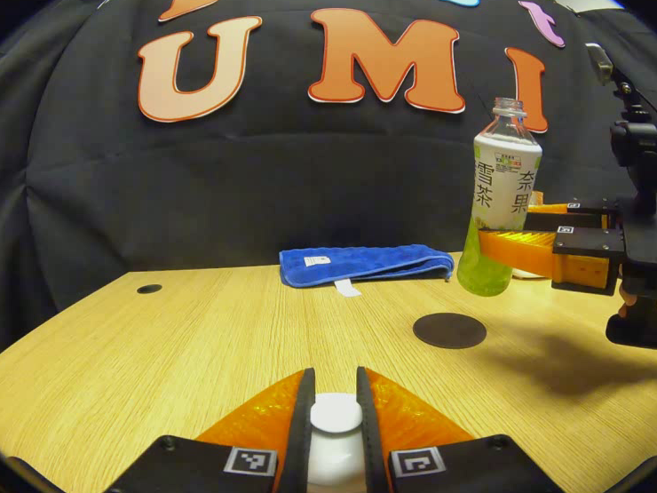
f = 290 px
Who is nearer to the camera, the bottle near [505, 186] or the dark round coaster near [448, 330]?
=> The bottle is closer to the camera.
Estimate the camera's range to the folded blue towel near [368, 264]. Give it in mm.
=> Roughly 552 millimeters from the viewpoint.
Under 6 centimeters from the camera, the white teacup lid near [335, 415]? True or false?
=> false
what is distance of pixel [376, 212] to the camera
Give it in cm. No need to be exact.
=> Looks like 62 centimeters.
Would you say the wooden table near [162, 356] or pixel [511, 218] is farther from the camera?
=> The wooden table near [162, 356], I'd say.
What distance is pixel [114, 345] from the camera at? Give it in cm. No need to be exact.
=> The camera is 27 centimeters from pixel [114, 345].
